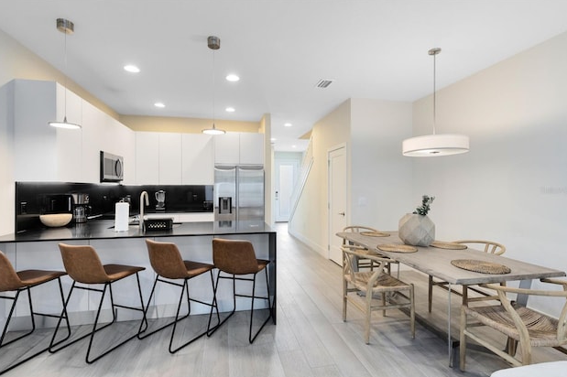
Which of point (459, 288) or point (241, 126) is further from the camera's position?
point (241, 126)

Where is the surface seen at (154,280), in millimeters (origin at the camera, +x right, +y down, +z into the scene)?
(-1346, 958, 2853)

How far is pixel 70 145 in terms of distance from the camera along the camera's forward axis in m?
2.96

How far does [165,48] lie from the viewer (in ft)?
9.58

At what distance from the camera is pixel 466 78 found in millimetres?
3810

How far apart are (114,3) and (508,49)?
3903 mm

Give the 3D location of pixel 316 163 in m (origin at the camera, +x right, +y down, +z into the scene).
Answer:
(0.76, -0.59, 6.43)

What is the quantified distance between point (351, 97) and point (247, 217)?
110 inches

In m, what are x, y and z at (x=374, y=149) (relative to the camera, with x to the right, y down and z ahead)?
(1.53, -0.66, 4.70)

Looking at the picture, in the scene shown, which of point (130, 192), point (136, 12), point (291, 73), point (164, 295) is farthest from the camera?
point (130, 192)

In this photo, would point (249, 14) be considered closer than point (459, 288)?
Yes

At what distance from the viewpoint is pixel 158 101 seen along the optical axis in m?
4.65

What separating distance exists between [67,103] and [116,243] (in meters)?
1.57

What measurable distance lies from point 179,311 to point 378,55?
3.56 meters

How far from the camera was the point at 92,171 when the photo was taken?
3428mm

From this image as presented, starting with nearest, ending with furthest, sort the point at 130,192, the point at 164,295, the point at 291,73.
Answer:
the point at 164,295
the point at 291,73
the point at 130,192

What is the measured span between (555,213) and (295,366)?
2935 millimetres

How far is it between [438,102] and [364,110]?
1.10 meters

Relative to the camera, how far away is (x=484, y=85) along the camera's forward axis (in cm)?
357

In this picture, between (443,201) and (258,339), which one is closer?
(258,339)

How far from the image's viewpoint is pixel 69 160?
2.93m

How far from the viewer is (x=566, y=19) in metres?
2.52

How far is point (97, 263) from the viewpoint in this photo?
2.15 meters
